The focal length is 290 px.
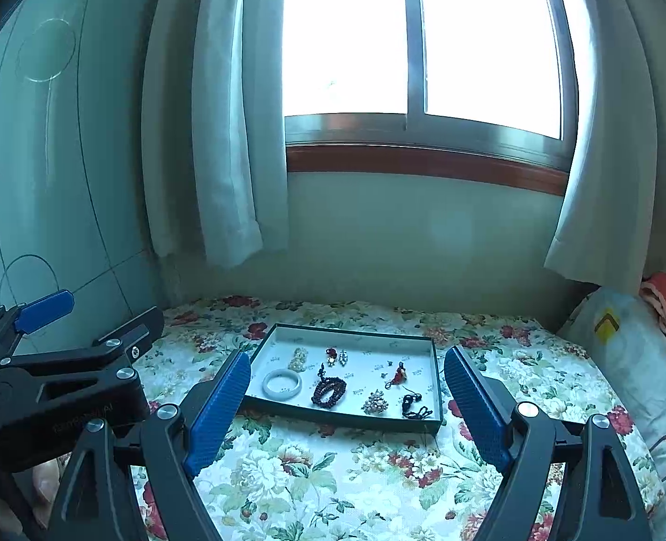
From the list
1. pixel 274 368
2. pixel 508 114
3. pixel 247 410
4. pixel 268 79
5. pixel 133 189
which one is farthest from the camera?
pixel 133 189

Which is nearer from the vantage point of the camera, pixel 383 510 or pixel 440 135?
pixel 383 510

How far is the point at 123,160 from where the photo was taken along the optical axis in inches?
25.42

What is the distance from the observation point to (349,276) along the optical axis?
79.3cm

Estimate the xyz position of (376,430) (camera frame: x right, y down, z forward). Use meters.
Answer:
(0.062, 0.238, 0.375)

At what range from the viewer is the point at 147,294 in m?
0.814

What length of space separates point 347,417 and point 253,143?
585 mm

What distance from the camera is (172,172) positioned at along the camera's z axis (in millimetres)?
659

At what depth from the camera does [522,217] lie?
64.5cm

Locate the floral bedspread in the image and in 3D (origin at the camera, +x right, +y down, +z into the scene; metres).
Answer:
(344, 478), at (0.012, 0.272, 0.302)

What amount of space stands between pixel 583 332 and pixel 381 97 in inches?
35.48

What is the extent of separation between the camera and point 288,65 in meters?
0.723

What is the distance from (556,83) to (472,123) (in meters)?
0.377

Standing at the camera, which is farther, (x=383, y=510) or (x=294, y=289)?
(x=294, y=289)

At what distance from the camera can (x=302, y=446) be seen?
0.352 m

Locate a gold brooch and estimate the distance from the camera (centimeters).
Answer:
(376,404), 41.0 centimeters

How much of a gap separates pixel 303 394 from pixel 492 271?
1.972 feet

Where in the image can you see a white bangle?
[282,383]

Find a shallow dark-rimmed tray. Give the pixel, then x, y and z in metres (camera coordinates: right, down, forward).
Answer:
(430, 424), at (0.138, 0.221, 0.349)

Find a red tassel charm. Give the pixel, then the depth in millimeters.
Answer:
(398, 376), 479 millimeters

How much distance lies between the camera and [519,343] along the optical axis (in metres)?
0.552

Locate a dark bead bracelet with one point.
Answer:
(328,392)

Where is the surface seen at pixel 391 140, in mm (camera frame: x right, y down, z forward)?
(164, -373, 746)
